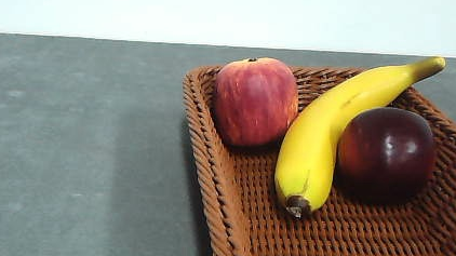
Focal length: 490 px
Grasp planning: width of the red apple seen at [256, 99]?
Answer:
That'd be about 6.5 cm.
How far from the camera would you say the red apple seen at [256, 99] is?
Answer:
The camera is 36.4 cm from the red apple seen at [256, 99].
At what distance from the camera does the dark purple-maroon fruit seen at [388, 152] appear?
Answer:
About 31.9 cm from the camera.
